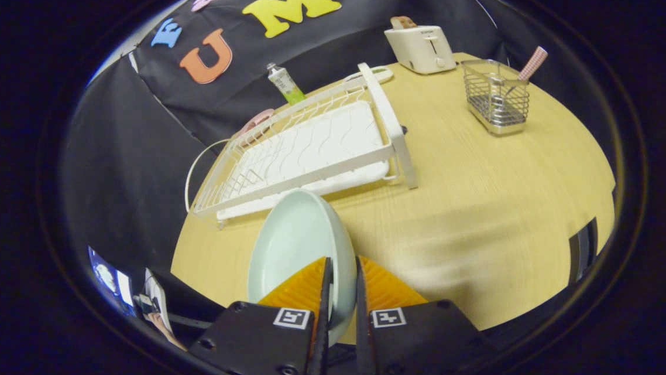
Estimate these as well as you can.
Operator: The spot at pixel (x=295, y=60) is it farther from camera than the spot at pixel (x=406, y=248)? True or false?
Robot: True.
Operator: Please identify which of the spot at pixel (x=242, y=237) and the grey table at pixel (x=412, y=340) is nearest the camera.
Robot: I don't see the grey table anywhere in the frame.
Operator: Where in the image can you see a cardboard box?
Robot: This photo doesn't show any cardboard box.
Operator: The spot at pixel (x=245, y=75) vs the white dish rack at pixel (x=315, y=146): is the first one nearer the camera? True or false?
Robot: False.
